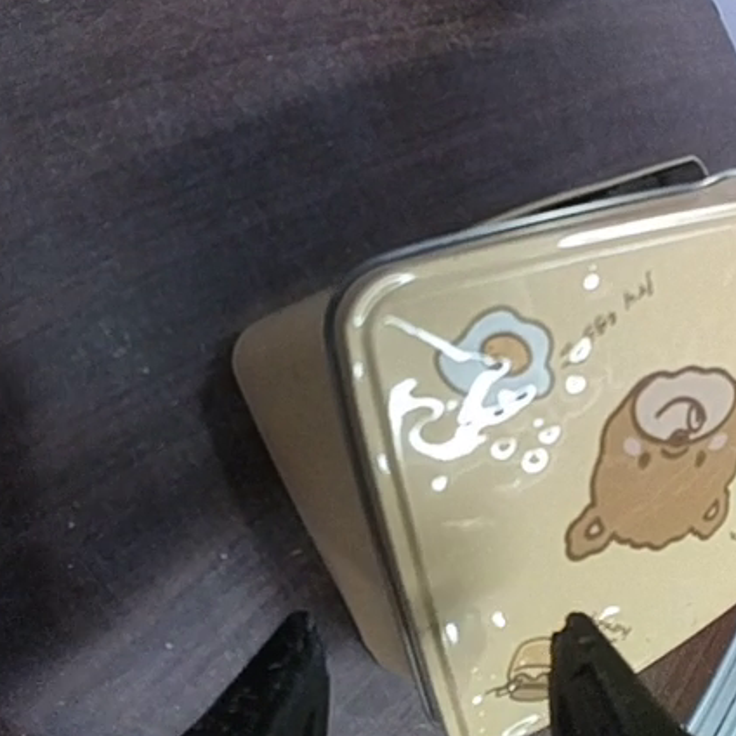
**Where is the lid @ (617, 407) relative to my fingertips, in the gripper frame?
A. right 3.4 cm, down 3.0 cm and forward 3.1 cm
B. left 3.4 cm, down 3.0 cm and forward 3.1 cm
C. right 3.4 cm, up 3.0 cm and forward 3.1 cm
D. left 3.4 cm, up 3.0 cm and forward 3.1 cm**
C. right 3.4 cm, up 3.0 cm and forward 3.1 cm

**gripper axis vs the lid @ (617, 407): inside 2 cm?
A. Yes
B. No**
B. No

